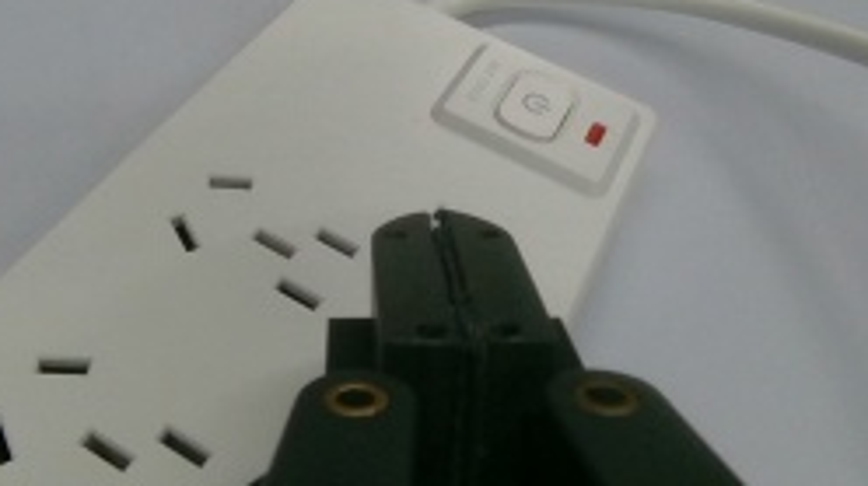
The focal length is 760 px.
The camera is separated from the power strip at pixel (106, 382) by 0.117 m.
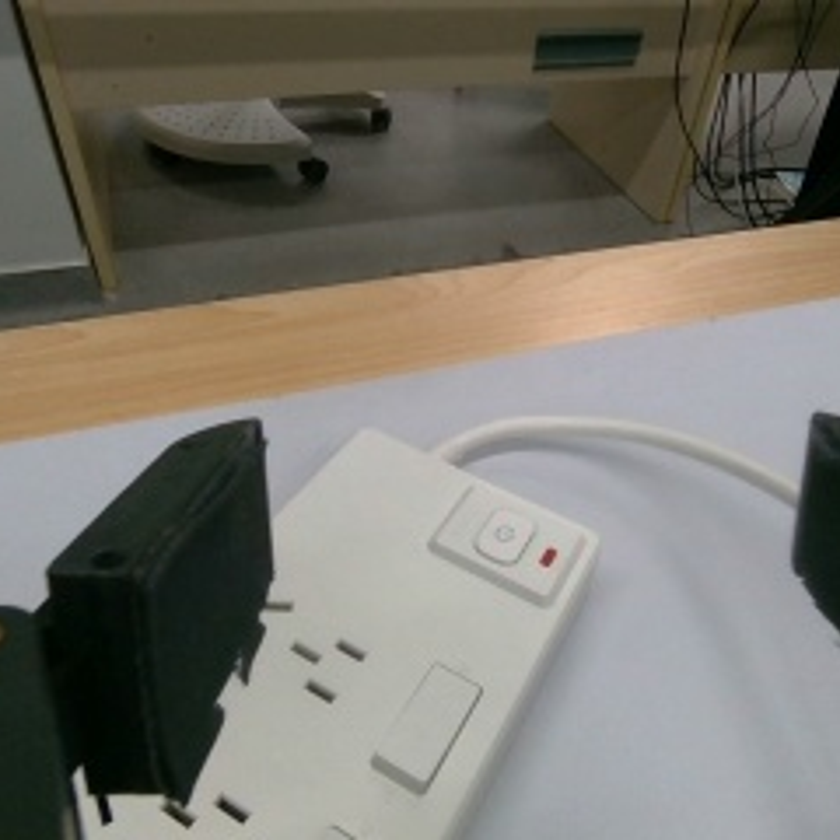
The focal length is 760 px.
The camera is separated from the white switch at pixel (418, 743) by 0.174 m.
